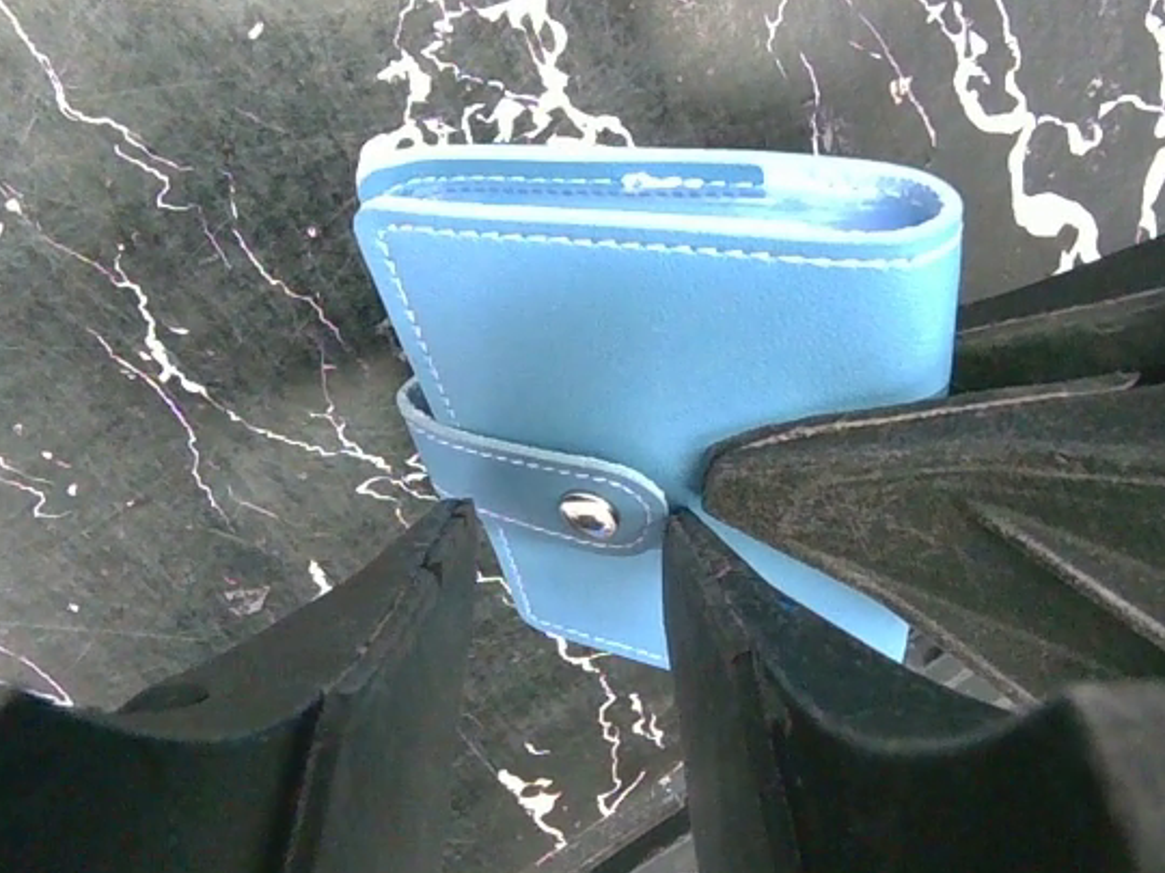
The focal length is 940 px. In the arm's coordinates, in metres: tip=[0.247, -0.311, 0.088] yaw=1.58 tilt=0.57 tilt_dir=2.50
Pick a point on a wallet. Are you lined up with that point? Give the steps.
Wallet: at (652, 320)
Where the gripper would land: (563, 524)
Error right in the picture ~ 0.004 m
Error up in the picture ~ 0.041 m
Picture right, in the arm's axes = (cos(yaw), sin(yaw)) = (cos(1.58), sin(1.58)) = (-0.009, 1.000)
Picture up, in the arm's axes = (-sin(yaw), cos(yaw)) = (-1.000, -0.009)
Move = error right * picture right + error up * picture up = 0.004 * (-0.009, 1.000) + 0.041 * (-1.000, -0.009) = (-0.041, 0.004) m
Goal = tip + move = (0.247, -0.311) + (-0.041, 0.004) = (0.206, -0.307) m
Length of the move = sqrt((-0.041)**2 + 0.004**2) = 0.041 m
Lined up (within 0.02 m)? 0.041 >= 0.02, so no
